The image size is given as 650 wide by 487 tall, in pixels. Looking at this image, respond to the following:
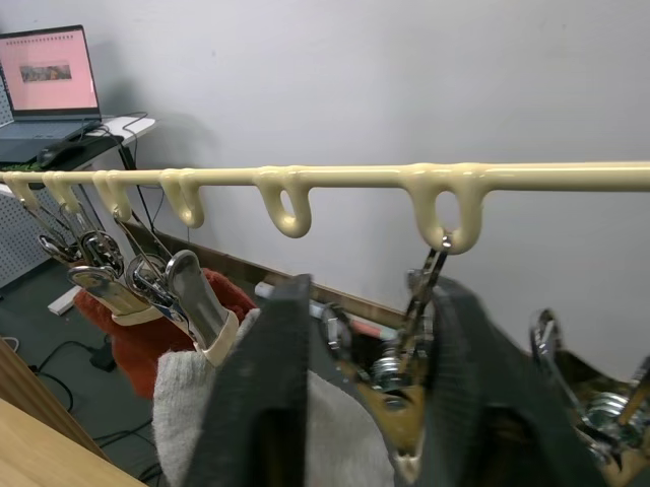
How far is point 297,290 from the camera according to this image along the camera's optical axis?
9.2cm

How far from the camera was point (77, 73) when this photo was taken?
1065mm

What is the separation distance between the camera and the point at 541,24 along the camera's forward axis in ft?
2.137

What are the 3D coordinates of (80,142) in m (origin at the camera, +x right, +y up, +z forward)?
(-0.619, 0.249, 0.992)

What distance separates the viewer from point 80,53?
1039mm

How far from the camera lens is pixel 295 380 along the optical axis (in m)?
0.066

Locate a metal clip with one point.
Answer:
(421, 294)

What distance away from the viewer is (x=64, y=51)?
1056 mm

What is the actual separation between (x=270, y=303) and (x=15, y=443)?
367 mm

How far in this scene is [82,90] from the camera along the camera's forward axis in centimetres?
108.0

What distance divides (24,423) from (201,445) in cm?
38.4

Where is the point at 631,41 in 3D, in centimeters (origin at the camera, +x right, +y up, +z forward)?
(47.6, 31.3, 61.5)

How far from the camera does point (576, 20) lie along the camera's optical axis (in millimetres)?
629
